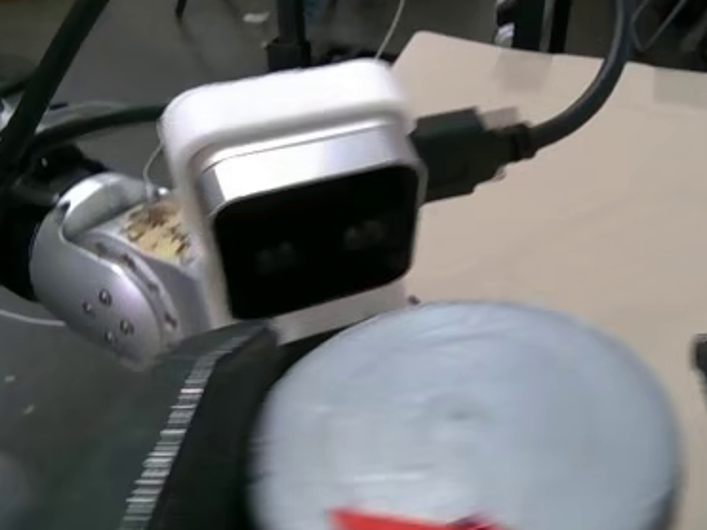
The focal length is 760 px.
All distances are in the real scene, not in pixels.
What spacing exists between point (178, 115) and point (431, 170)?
0.05 meters

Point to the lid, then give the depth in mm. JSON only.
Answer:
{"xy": [465, 479], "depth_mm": 77}

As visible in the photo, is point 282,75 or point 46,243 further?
point 46,243

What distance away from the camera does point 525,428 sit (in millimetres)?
81

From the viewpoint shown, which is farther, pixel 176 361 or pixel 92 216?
pixel 92 216

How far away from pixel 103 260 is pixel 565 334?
18.5 cm

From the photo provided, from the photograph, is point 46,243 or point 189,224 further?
point 46,243

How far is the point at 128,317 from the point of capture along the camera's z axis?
247 millimetres

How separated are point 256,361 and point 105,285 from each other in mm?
166

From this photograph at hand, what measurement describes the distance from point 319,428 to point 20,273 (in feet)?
0.69

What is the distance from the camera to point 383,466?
0.08 m

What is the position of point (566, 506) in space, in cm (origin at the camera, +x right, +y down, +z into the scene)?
(2.1, 2.4, 7.3)

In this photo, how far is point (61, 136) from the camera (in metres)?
0.25

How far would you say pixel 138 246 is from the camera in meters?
0.24

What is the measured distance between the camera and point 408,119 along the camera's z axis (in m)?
0.14

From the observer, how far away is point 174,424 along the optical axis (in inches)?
2.84

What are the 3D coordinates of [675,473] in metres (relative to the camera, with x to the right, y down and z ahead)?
(0.033, 0.022, 0.074)

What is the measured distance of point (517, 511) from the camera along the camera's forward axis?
0.07 m
